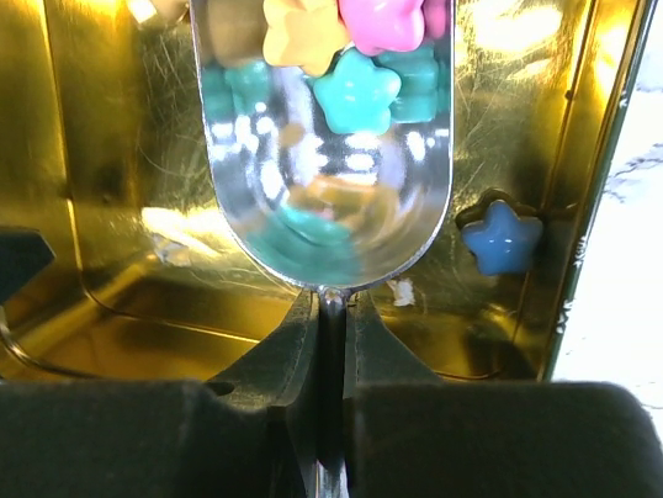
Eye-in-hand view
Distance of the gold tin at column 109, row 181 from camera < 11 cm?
No
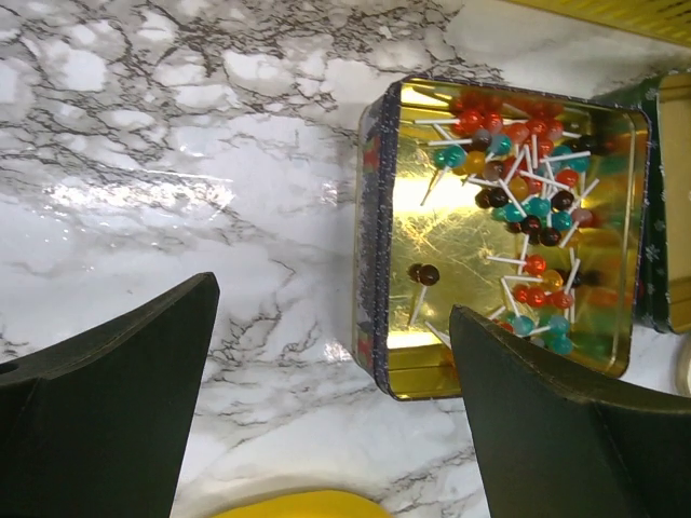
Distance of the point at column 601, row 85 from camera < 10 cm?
No
